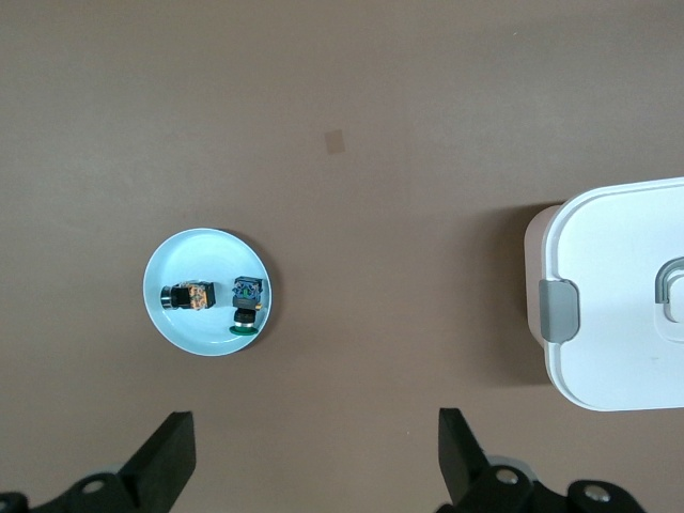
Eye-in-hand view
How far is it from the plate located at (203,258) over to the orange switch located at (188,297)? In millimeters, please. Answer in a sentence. distance from the plate located at (203,258) to the orange switch located at (188,297) is roughly 60 mm
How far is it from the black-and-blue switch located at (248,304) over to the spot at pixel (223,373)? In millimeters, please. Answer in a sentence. distance from the black-and-blue switch located at (248,304) to the spot at pixel (223,373) is roughly 131 mm
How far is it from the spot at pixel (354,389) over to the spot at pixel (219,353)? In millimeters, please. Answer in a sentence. distance from the spot at pixel (354,389) to the spot at pixel (219,353) is roughly 203 mm
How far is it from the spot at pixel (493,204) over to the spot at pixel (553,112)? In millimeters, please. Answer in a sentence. distance from the spot at pixel (493,204) to the spot at pixel (553,112) is roughly 138 mm
